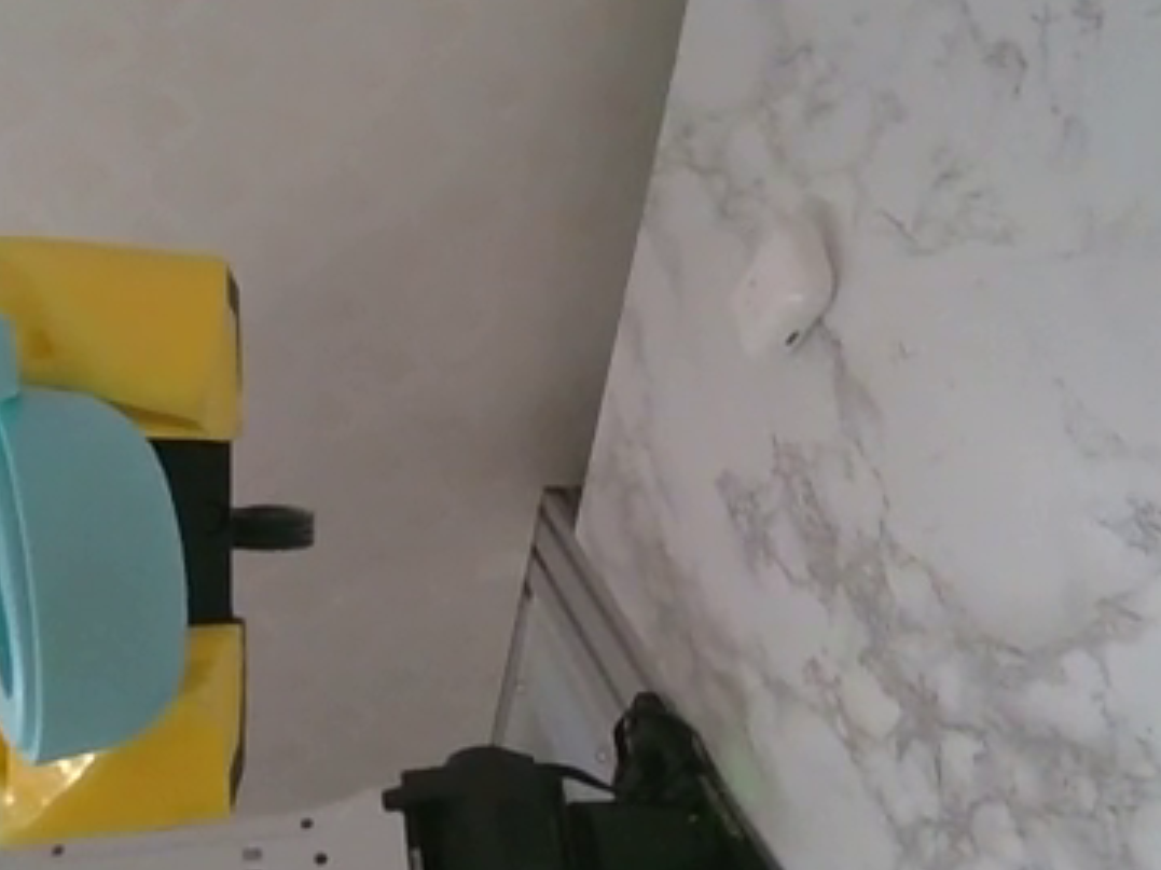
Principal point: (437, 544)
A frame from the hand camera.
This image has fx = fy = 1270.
**Question:** Taking the camera as the origin, where is the white earbud? Express it as x, y, z in cm along x right, y down, z forward.
**Answer:** (14.2, -10.4, 51.6)

